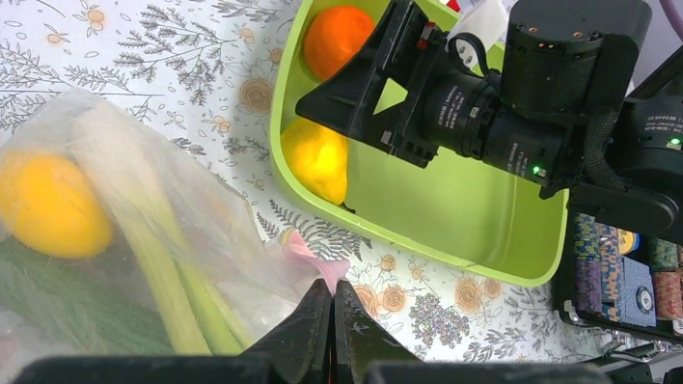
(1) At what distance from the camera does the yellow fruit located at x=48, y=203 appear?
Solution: about 10.4 inches
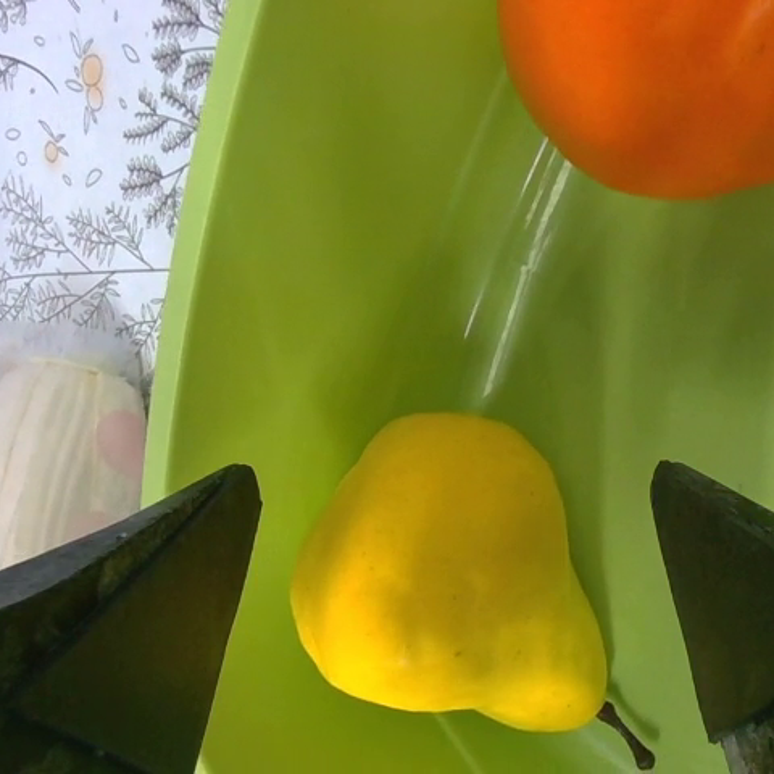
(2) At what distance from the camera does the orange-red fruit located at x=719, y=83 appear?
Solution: about 4.1 inches
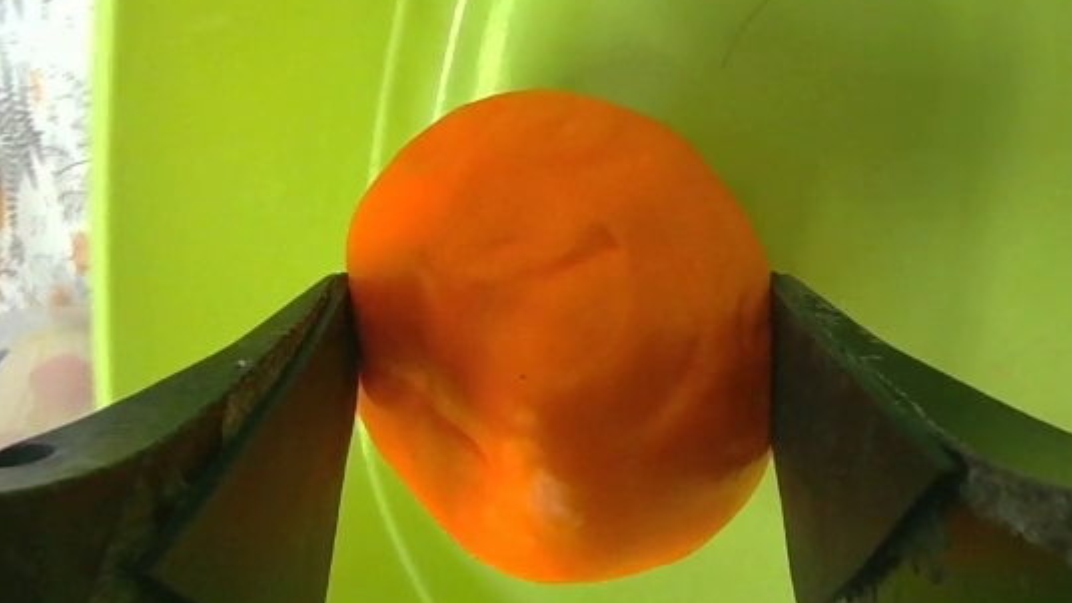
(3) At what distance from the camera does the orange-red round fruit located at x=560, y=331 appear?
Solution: about 4.7 inches
